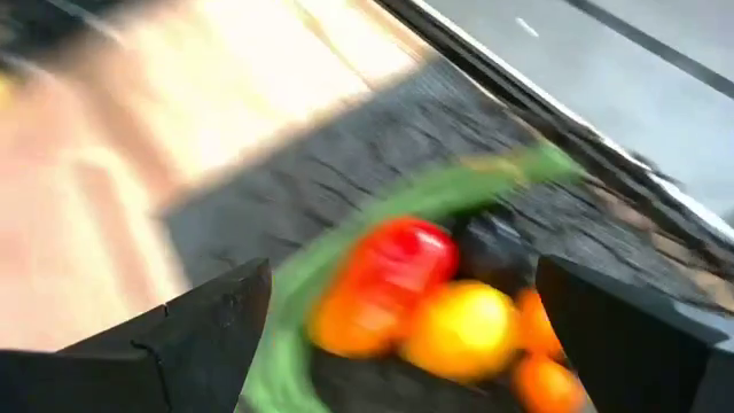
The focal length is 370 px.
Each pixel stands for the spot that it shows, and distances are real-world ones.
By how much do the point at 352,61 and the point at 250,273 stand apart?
392mm

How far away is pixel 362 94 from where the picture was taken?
1.349 ft

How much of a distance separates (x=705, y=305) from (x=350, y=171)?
299 millimetres

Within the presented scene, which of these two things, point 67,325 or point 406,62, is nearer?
point 67,325

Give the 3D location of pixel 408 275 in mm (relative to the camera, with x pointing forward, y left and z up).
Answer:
(244, -23, -46)

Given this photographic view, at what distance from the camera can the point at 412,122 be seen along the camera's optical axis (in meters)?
0.388

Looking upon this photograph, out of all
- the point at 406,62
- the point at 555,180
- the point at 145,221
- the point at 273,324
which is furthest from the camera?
the point at 406,62

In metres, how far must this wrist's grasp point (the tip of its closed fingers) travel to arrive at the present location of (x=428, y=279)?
0.142

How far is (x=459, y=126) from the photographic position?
0.380 metres

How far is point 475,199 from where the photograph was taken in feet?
0.898

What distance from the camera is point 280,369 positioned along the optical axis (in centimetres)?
27.0

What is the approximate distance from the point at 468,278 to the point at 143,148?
1.222 ft

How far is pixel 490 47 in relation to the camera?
422 millimetres

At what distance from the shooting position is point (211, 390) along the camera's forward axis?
0.243 ft

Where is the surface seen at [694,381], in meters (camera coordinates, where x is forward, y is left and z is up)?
(0.060, -0.052, -0.029)

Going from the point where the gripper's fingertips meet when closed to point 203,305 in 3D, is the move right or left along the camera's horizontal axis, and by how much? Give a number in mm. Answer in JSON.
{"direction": "left", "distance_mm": 44}

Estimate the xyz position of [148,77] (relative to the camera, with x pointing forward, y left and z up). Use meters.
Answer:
(0.458, 0.282, 0.160)

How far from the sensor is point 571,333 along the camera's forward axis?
0.090 meters

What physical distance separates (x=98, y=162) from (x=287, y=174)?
221 millimetres

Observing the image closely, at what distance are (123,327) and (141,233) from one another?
1.151ft

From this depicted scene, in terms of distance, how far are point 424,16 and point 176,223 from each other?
14.17 inches

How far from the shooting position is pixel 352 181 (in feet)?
1.194

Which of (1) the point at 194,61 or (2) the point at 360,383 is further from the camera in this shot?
(1) the point at 194,61

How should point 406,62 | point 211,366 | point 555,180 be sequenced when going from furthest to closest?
point 406,62 → point 555,180 → point 211,366

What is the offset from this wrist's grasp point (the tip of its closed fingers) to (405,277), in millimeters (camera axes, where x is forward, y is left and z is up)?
(135, -10, -28)

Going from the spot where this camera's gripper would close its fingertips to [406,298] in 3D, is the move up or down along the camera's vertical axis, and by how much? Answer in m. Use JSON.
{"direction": "down", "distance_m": 0.042}

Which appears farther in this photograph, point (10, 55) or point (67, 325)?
point (10, 55)
